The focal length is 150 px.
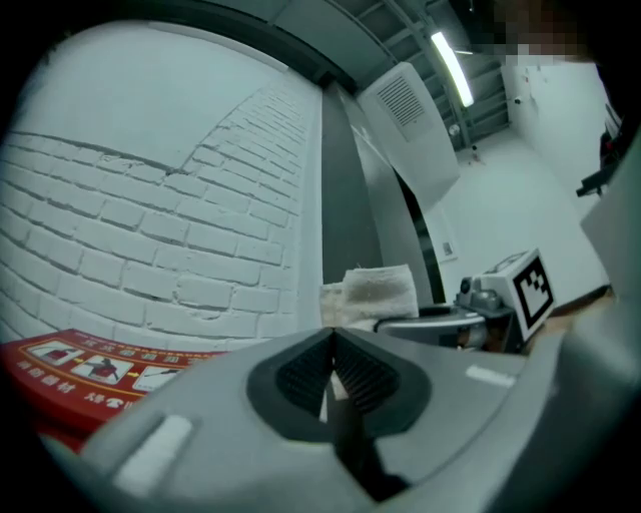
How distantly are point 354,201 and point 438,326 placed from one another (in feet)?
1.228

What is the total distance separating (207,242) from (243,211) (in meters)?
0.130

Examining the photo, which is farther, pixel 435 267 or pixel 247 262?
pixel 435 267

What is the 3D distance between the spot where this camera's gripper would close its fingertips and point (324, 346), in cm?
2.0

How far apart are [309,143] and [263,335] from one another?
85.4 cm

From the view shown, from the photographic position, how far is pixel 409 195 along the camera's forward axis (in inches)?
99.18

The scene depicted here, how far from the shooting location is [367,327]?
14.3cm

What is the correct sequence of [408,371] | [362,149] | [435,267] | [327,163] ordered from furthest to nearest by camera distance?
[435,267] → [327,163] → [362,149] → [408,371]

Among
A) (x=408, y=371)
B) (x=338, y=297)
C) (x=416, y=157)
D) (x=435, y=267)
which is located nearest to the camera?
(x=408, y=371)

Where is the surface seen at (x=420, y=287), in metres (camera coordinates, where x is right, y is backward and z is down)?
(0.308, -0.431, 0.104)

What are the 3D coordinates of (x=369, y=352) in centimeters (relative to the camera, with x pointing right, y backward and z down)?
(2.4, -6.9, 5.1)

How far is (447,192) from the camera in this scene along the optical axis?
6.988 feet

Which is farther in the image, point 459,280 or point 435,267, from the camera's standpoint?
point 435,267

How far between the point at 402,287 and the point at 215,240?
381 millimetres

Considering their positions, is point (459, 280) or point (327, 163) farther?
point (459, 280)

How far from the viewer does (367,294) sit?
0.150 meters

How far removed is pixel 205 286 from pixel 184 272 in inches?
2.15

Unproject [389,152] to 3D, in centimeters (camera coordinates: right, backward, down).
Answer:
(92.5, -180.8, -145.2)

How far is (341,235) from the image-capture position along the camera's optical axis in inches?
16.68

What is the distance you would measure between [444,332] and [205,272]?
0.403m

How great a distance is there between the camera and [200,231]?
0.958 ft

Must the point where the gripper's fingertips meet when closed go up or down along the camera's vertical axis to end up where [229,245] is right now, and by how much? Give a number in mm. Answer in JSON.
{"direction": "up", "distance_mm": 75}

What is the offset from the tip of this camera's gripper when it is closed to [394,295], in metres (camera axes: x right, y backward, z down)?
(0.063, -0.032, -0.012)

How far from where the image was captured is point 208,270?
0.285m

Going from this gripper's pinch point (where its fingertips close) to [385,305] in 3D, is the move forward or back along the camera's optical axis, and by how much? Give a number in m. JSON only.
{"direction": "forward", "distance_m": 0.033}

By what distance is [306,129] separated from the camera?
0.726m

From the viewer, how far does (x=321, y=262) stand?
459 millimetres
